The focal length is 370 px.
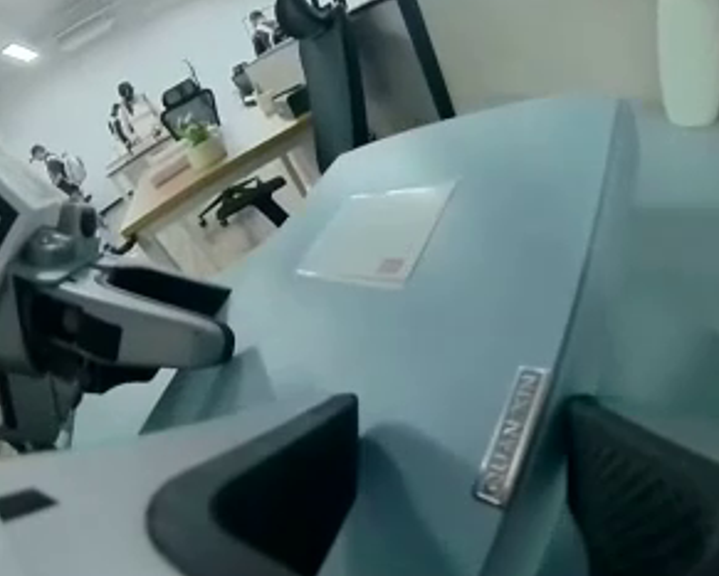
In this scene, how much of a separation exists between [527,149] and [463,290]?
0.066 metres

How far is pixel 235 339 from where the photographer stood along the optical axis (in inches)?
7.28

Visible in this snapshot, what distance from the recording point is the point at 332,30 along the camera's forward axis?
2.119ft

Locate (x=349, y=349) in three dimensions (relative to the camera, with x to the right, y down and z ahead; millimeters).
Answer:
(-4, 22, 135)

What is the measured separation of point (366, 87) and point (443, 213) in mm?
974

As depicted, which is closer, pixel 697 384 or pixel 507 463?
pixel 507 463

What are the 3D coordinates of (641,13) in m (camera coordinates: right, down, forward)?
(0.328, -0.327, 0.281)

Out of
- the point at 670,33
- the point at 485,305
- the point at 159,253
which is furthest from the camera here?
the point at 159,253

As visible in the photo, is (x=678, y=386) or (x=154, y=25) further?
(x=154, y=25)

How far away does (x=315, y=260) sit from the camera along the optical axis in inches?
6.99

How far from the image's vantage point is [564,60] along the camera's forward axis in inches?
16.64

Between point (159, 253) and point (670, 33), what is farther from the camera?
point (159, 253)

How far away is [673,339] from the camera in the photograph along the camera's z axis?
0.178 m

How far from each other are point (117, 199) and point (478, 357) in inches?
203.17

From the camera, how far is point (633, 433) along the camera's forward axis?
6.3 centimetres

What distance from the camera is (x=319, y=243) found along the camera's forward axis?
0.188 m

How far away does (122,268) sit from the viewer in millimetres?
244

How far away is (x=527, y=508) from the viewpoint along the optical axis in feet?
0.270

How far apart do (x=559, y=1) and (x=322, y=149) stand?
0.761 m

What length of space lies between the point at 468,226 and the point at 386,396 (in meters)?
0.065

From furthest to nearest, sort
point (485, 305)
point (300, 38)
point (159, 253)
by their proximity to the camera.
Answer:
1. point (159, 253)
2. point (300, 38)
3. point (485, 305)

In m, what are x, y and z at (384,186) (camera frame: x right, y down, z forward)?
(0.012, -0.052, 0.186)

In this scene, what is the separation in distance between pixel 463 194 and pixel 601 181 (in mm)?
54
